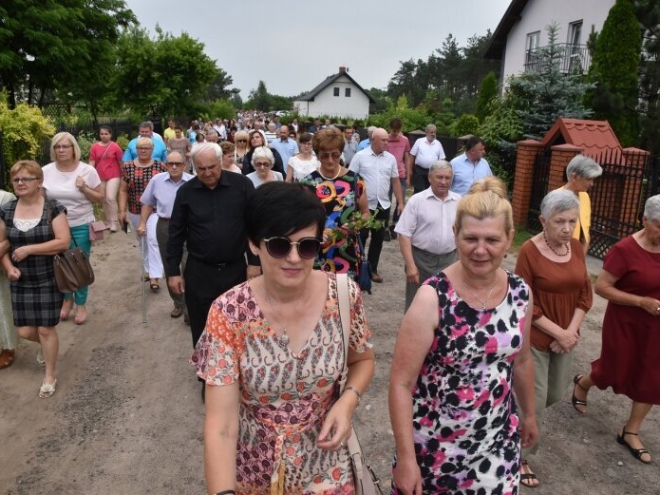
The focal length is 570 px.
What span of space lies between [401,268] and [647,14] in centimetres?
1138

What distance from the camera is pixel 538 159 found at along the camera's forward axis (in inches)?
453

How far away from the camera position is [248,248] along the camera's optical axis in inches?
187

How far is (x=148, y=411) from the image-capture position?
476 cm

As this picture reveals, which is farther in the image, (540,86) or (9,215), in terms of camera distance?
(540,86)

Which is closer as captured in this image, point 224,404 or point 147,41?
point 224,404

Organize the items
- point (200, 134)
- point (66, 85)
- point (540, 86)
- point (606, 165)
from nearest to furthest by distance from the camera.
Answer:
point (606, 165) → point (540, 86) → point (200, 134) → point (66, 85)

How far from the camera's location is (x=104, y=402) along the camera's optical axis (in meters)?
4.94

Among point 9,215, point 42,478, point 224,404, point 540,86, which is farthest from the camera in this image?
point 540,86

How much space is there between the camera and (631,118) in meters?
15.3

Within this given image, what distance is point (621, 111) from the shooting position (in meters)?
15.1

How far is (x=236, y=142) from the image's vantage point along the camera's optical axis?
10112 mm

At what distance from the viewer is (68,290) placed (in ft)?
16.7

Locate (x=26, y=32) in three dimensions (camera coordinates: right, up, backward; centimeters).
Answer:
(-1145, 809, -2157)

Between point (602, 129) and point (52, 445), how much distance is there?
10.8 meters

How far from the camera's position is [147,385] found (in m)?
5.26

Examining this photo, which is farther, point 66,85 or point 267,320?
point 66,85

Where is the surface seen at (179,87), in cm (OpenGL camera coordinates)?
(-873, 928, -3326)

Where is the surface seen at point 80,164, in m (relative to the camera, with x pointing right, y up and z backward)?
(-2.78, 0.92, -6.36)

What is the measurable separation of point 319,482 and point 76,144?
5.54 meters

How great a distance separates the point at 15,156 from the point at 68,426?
788 centimetres

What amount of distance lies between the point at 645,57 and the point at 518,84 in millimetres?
4607

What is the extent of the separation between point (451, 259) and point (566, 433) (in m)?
1.75
